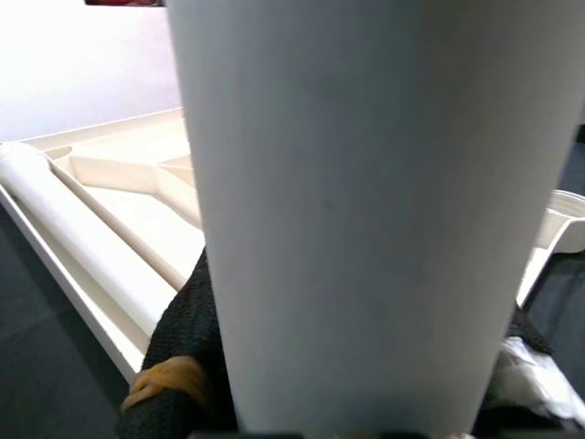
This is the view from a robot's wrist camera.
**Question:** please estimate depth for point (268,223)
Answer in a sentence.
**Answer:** The photo places point (268,223) at a depth of 4.8 cm.

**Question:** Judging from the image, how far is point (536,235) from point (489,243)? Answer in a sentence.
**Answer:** Taking depth into account, point (536,235) and point (489,243) are 1.1 cm apart.

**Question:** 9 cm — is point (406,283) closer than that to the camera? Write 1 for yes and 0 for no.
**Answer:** 1

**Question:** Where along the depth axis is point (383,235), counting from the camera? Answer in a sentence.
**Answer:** Looking through the camera, point (383,235) is about 4.5 cm away.

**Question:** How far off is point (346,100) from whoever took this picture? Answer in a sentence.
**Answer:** Point (346,100) lies at roughly 3.9 cm from the camera.

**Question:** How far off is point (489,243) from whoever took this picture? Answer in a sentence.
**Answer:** The camera is separated from point (489,243) by 4.8 cm.

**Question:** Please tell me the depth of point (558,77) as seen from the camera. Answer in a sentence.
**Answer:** The camera sees point (558,77) at a depth of 4.0 cm.

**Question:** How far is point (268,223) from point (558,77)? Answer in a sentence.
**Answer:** The Euclidean distance from point (268,223) to point (558,77) measures 3.7 cm.

